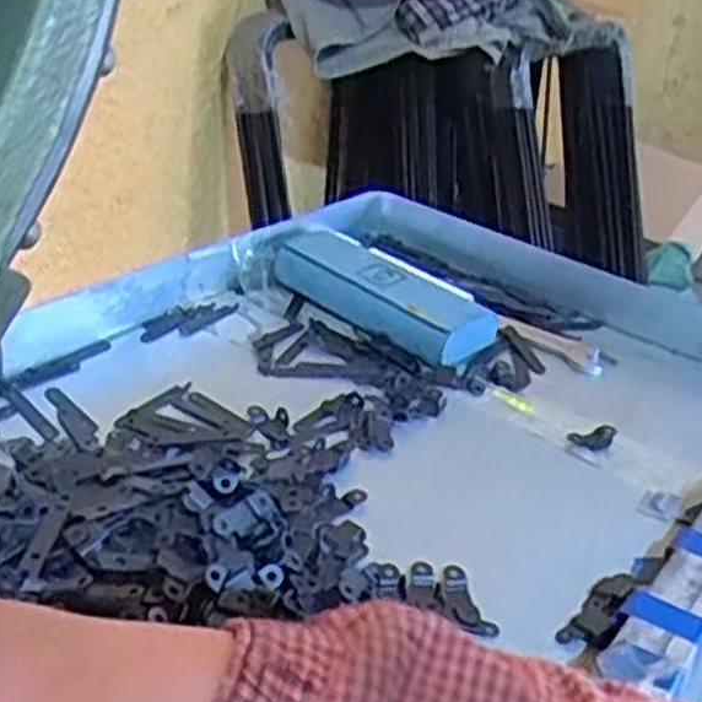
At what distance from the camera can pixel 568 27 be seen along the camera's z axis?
1465 mm

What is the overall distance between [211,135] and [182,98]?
96 millimetres

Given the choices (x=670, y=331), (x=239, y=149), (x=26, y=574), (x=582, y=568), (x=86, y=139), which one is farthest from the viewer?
(x=239, y=149)

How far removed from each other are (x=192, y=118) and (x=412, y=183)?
417mm

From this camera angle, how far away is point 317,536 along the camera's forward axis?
47.0 cm

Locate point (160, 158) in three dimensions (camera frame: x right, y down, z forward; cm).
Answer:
(-30.0, -30.2, 152.8)

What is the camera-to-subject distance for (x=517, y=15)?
145.9 centimetres

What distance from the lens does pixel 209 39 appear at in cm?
152.8

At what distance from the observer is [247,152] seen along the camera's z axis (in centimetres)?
155.2

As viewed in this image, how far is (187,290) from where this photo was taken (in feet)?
2.16

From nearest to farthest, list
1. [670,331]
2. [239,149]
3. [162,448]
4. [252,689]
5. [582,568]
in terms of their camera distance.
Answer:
[252,689]
[582,568]
[162,448]
[670,331]
[239,149]

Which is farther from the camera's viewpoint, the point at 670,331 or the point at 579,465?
the point at 670,331

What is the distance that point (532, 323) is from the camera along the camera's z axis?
0.69 meters

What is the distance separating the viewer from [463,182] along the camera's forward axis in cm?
172.3

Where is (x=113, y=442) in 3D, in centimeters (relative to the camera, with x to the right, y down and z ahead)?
(-12.5, 4.8, 52.1)

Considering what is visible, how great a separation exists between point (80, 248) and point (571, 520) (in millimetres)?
1141

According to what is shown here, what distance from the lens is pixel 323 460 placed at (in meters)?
0.51

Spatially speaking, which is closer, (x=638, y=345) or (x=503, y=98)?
(x=638, y=345)

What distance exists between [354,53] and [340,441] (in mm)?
1059

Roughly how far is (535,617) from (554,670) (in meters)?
0.12

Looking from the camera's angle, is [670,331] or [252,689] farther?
[670,331]

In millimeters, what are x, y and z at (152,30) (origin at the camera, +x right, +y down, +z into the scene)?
(-291, -472, 1423)

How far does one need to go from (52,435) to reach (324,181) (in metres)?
1.41
